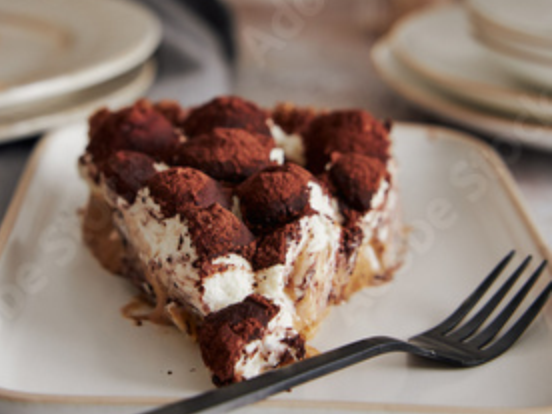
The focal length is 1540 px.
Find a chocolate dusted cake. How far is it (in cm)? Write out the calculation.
Pixel: (241, 221)
Edge pixels: (89, 193), (401, 245)
Size in the image = sqrt((401 - 89)^2 + (245 - 193)^2) = 316 px
True size ≈ 10.8 cm
Depth = focal length * true size / size in the image = 1540 * 10.8 / 316 = 52.6 cm
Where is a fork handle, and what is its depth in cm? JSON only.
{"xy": [221, 401], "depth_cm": 44.7}
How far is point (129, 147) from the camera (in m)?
0.563
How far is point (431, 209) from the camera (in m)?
0.607
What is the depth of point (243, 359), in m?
0.473
